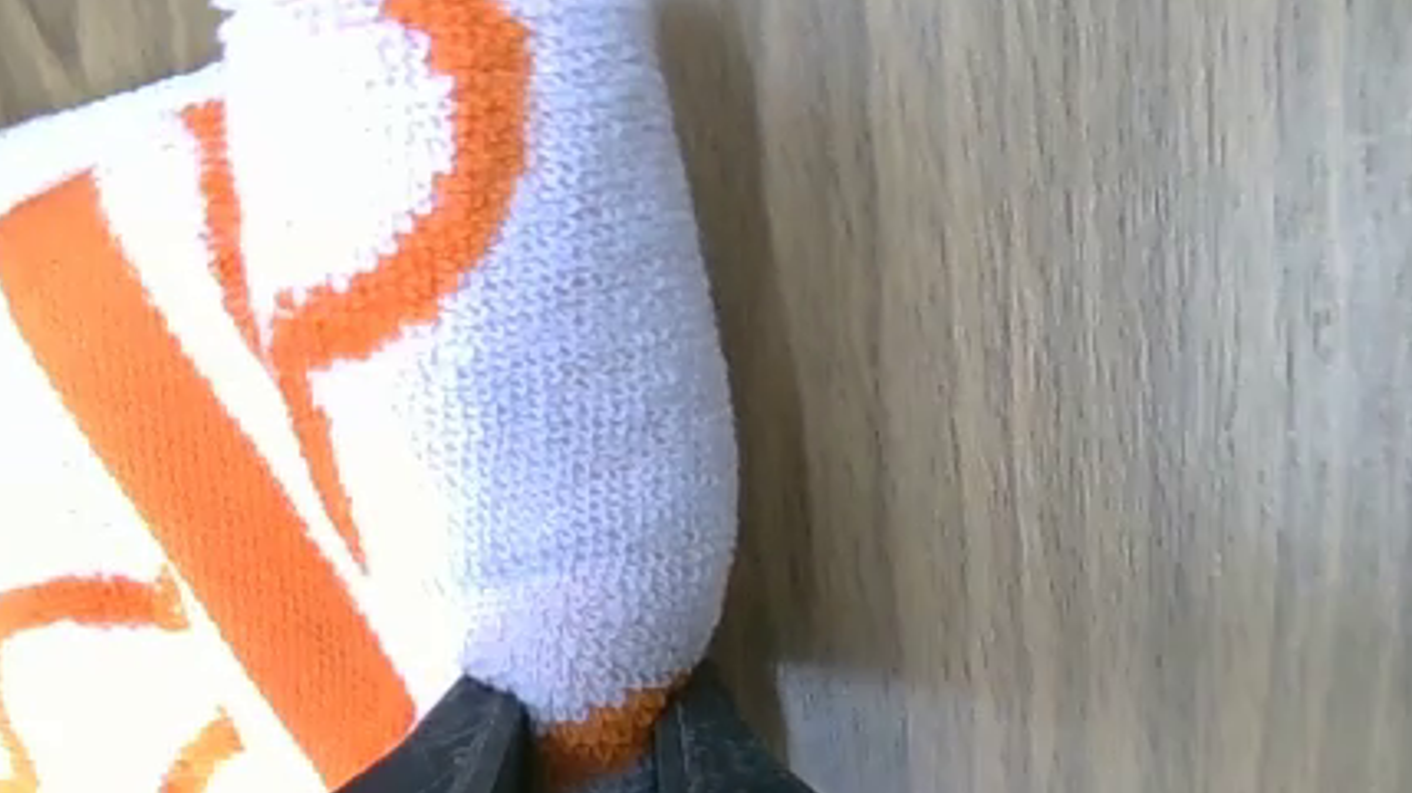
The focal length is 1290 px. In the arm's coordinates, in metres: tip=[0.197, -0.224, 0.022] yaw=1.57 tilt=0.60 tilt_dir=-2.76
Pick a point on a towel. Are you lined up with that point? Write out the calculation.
Towel: at (74, 475)
Where the gripper would land if lowered vertically: (626, 630)
Offset right in the picture ≈ -0.067 m
Offset up in the picture ≈ 0.019 m
Picture right, in the arm's axes = (cos(yaw), sin(yaw)) = (cos(1.57), sin(1.57)) = (0.001, 1.000)
Picture up, in the arm's axes = (-sin(yaw), cos(yaw)) = (-1.000, 0.001)
Move = offset right · picture right + offset up · picture up = -0.067 · (0.001, 1.000) + 0.019 · (-1.000, 0.001) = (-0.019, -0.067) m
Target = tip + move = (0.197, -0.224) + (-0.019, -0.067) = (0.178, -0.291) m
Length of the move = √((-0.019)² + (-0.067)²) = 0.070 m
Lined up (within 0.02 m)? 0.070 ≥ 0.02, so no
